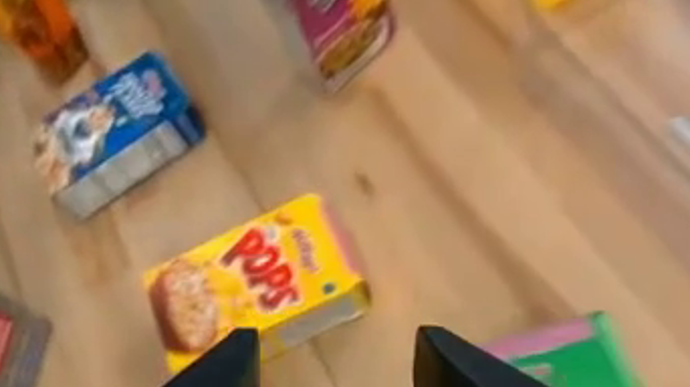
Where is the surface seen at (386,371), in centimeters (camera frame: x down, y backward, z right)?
(10.7, -38.9, 2.4)

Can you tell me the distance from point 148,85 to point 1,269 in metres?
0.18

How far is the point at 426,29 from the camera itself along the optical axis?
514mm

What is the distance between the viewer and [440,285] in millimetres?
410

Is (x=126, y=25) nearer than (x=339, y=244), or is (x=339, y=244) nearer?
(x=339, y=244)

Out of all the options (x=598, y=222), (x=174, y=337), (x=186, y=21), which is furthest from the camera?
(x=186, y=21)

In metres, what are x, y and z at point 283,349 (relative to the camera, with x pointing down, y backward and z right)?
(0.097, -0.402, -0.039)

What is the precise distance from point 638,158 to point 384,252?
0.17m

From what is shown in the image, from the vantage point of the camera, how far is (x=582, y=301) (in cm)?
38.7

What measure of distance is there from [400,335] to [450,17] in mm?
250

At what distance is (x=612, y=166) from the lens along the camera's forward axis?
1.398 feet

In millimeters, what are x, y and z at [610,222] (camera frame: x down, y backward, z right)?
(18, -408, 158)

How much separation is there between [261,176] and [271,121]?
0.156 feet

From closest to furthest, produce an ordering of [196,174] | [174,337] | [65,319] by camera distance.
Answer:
1. [174,337]
2. [65,319]
3. [196,174]

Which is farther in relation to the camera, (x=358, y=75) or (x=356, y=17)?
(x=358, y=75)

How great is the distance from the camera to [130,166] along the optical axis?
0.48 metres

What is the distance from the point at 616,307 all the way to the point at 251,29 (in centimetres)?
35.3

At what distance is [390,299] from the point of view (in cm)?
41.1

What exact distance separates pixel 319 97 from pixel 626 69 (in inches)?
8.26

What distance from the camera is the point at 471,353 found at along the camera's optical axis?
0.09 metres

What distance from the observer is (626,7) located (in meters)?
0.48

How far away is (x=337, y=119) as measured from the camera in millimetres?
490

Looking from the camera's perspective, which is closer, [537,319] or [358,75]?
[537,319]
